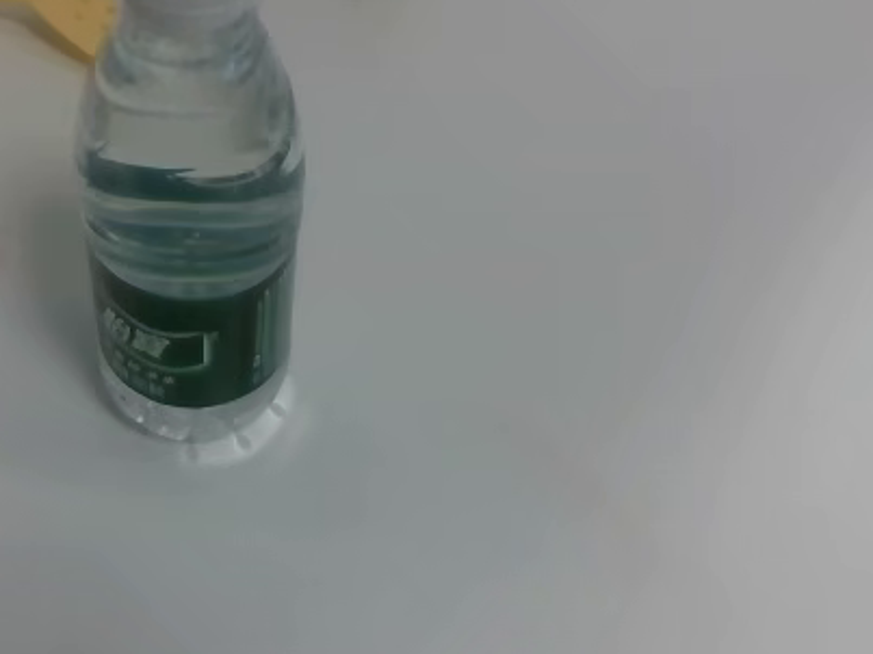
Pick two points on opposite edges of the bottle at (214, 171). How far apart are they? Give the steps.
Actual size ≈ 5.7 cm
Endpoints: (79, 171), (302, 171)
Apparent size = 302 − 79 = 223 px
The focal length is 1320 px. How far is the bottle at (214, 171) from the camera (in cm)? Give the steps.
Depth = focal length × actual size / apparent size = 1320 × 5.7 / 223 = 33.7 cm
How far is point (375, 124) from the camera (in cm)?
51.3
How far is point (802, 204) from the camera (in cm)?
51.5
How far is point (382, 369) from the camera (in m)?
0.447
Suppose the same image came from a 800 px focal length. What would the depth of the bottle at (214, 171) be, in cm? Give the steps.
Depth = focal length × actual size / apparent size = 800 × 5.7 / 223 = 20.4 cm
